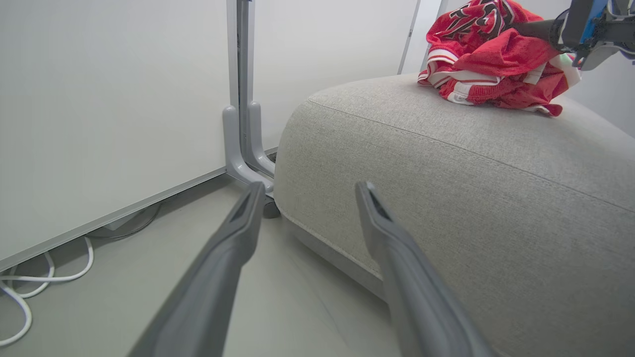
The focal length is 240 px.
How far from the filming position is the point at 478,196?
25.3cm

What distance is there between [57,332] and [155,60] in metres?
0.467

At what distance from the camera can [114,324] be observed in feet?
1.197

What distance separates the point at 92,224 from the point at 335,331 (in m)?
0.482

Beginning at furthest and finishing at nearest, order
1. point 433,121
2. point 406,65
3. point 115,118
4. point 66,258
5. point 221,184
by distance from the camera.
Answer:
point 406,65, point 221,184, point 66,258, point 115,118, point 433,121

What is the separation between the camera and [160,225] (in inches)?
21.60

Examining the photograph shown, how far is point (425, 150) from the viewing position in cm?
28.4

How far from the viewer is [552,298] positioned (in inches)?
9.05

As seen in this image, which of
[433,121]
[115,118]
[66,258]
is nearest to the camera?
[433,121]

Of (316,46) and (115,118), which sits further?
(316,46)

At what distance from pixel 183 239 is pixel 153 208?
0.130 meters

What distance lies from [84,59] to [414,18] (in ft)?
4.690

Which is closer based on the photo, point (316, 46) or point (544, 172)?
point (544, 172)

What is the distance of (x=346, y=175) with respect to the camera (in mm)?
341

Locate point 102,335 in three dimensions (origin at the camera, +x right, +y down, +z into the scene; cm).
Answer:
(-32.9, 25.3, 34.9)

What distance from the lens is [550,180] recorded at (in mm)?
229

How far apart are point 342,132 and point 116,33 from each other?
38.3 cm

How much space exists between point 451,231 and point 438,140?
0.348ft

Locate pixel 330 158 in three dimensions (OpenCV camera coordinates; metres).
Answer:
(0.018, -0.018, 0.351)

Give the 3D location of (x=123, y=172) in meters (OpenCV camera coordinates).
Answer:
(-0.368, 0.004, 0.449)

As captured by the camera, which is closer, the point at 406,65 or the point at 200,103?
the point at 200,103

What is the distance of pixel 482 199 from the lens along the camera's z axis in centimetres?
25.1

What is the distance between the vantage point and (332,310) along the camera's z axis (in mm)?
432
